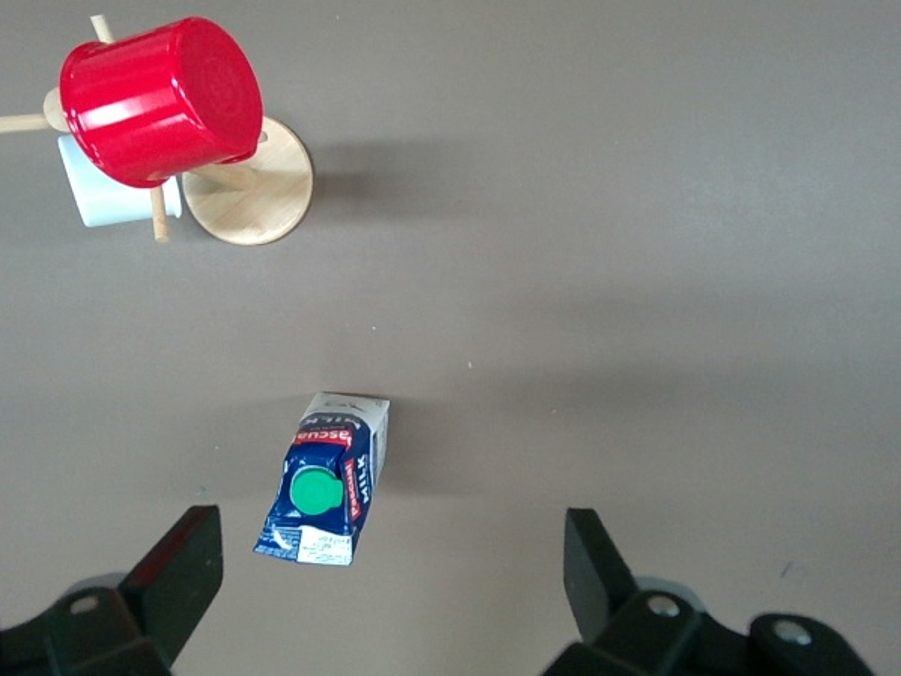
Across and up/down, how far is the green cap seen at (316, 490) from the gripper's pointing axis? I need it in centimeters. 7.0 centimeters to the left, 7.5 centimeters down.
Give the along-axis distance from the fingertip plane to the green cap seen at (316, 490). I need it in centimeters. 23.6 centimeters.
